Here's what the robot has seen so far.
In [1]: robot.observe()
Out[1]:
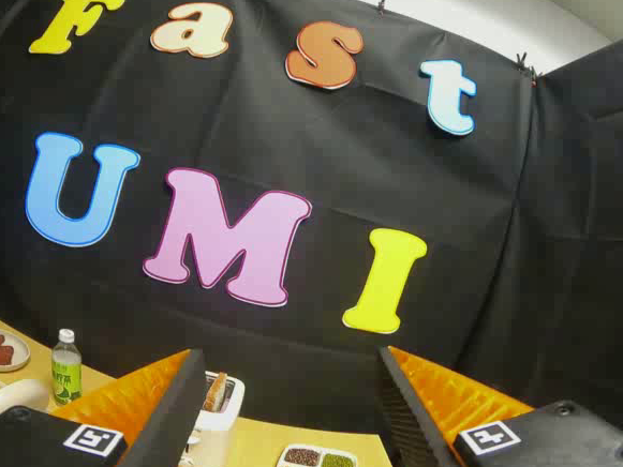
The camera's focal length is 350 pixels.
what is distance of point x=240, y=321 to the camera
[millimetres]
790 mm

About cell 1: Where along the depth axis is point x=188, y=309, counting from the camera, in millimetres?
772 mm

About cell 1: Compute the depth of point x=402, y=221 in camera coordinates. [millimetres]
860 mm

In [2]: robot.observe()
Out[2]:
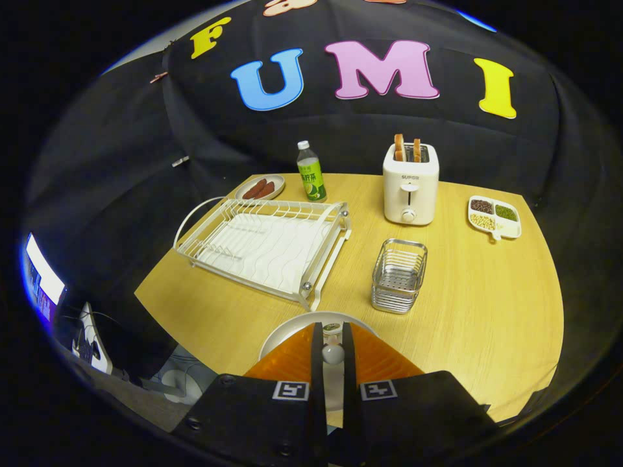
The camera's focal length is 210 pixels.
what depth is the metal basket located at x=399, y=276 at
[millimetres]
338 mm

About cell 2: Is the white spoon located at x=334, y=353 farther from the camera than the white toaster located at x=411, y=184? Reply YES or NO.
NO

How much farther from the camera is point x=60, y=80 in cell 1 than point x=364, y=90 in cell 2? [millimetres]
191 mm

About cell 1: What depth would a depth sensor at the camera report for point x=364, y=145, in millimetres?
847 mm

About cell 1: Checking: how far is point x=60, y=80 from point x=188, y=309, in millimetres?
817 mm

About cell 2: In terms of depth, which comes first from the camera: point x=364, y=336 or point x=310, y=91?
point x=364, y=336

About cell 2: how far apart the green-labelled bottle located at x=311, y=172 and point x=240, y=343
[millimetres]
492 mm

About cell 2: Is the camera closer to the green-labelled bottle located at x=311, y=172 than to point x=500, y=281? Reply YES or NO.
NO

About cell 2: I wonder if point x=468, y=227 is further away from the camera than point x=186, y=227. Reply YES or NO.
NO

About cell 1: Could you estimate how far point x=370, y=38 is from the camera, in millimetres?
851 mm

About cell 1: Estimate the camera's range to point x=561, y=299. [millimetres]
715 mm

